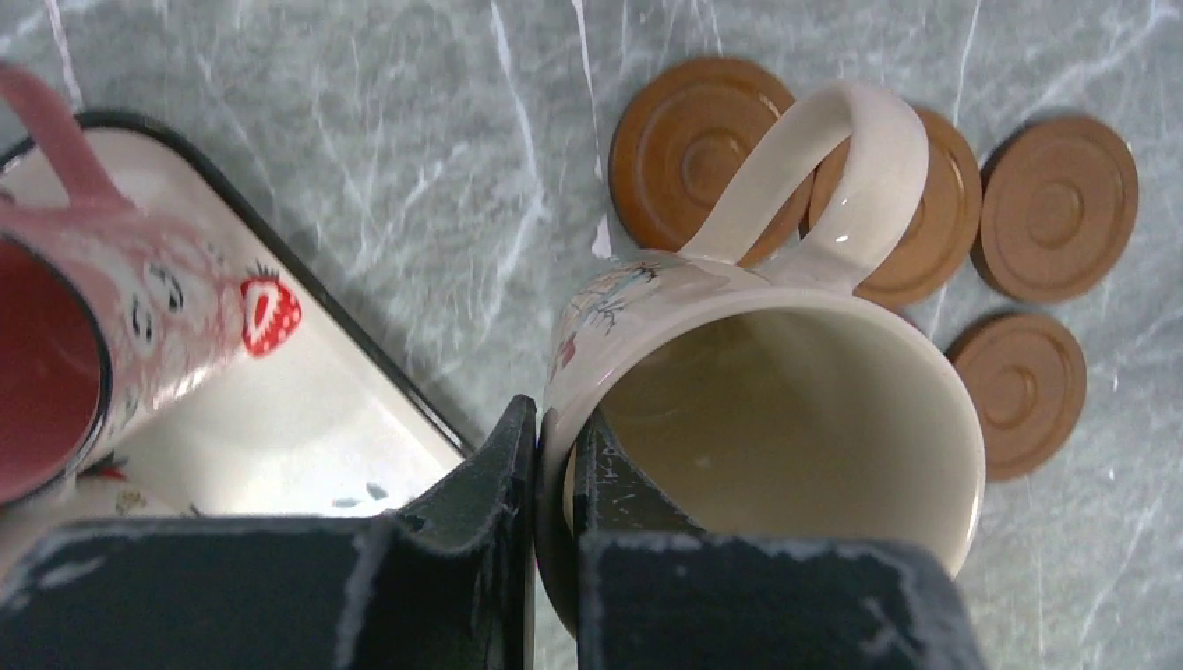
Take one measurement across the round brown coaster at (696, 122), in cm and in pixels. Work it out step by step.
Real size ≈ 10.0 cm
Edges: (622, 223), (742, 60)
Apparent size = √((742 - 622)² + (223 - 60)²) = 202 px
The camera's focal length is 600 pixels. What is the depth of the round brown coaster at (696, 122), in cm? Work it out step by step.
Distance from the camera = focal length · real size / apparent size = 600 · 10.0 / 202 = 29.7 cm
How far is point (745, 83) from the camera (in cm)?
30.2
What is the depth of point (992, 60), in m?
0.34
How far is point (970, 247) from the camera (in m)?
0.35
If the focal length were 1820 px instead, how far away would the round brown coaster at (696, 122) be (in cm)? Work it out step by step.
Distance from the camera = focal length · real size / apparent size = 1820 · 10.0 / 202 = 90.1 cm
